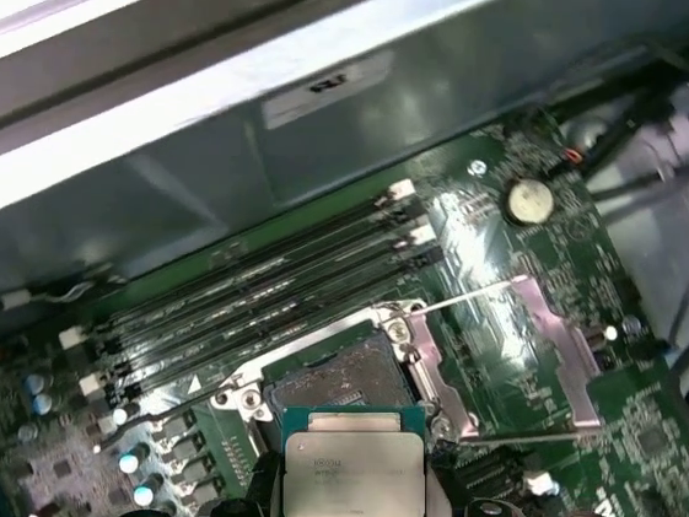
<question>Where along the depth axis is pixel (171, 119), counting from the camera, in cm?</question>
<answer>7 centimeters from the camera.</answer>
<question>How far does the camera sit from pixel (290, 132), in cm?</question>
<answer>About 12 centimeters.</answer>
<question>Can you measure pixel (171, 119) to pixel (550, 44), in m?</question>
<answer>Looks like 0.13 meters.</answer>
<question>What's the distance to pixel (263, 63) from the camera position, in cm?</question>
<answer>It's about 7 centimeters away.</answer>
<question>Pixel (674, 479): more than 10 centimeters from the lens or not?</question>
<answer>yes</answer>
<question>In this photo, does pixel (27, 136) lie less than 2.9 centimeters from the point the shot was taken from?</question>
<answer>no</answer>
